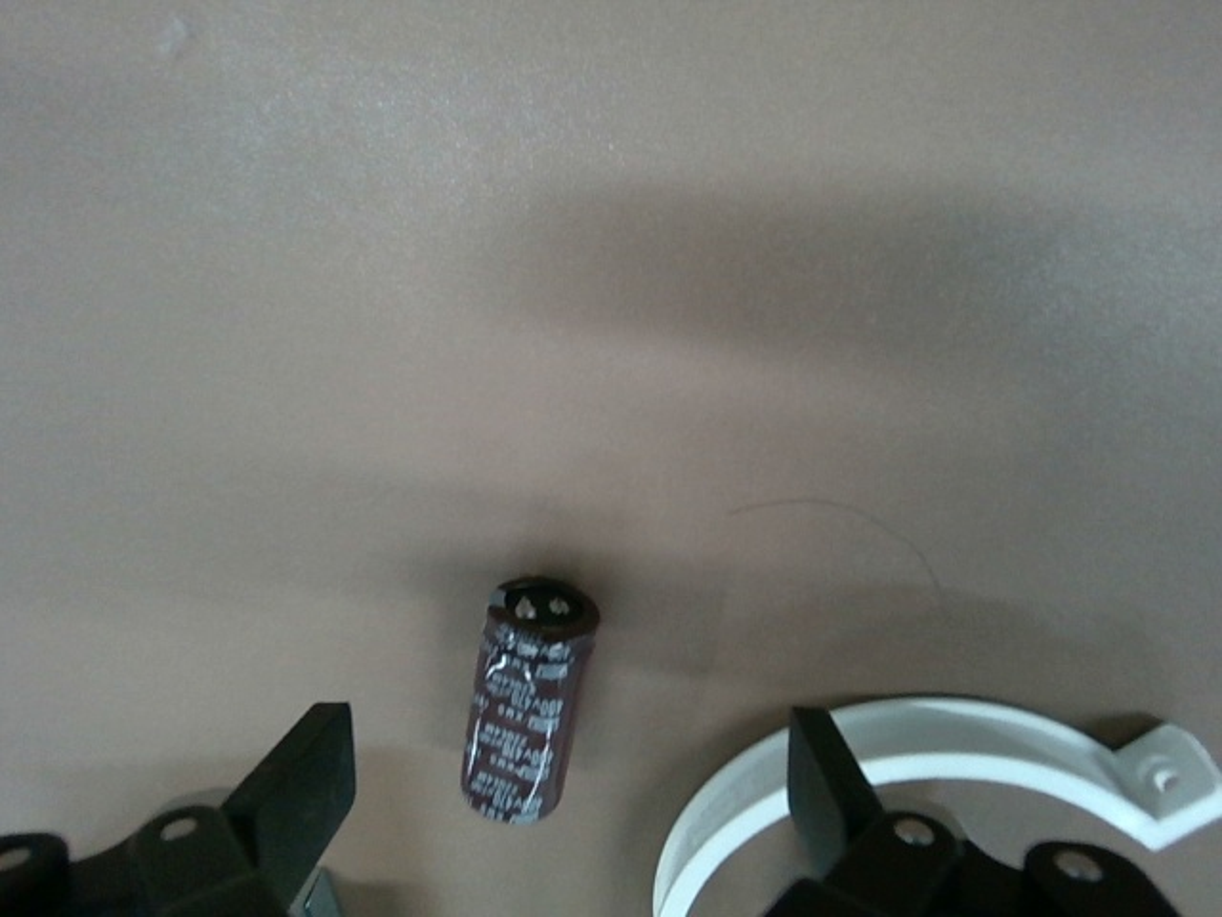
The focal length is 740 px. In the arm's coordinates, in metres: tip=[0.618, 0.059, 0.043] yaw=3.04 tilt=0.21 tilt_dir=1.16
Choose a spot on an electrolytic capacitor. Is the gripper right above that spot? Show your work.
Electrolytic capacitor: at (527, 698)
Spot straight below the gripper: (583, 680)
Error right in the picture: about -0.014 m
Error up in the picture: about -0.003 m
Picture right, in the arm's axes = (cos(yaw), sin(yaw)) = (cos(3.04), sin(3.04)) = (-0.995, 0.101)
Picture up, in the arm's axes = (-sin(yaw), cos(yaw)) = (-0.101, -0.995)
Move = error right * picture right + error up * picture up = -0.014 * (-0.995, 0.101) + (-0.003) * (-0.101, -0.995) = (0.014, 0.002) m
Target = tip + move = (0.618, 0.059) + (0.014, 0.002) = (0.632, 0.061) m
Distance to move = sqrt(0.014^2 + 0.002^2) = 0.014 m
Lined up (within 0.02 m)? 0.014 < 0.02, so yes
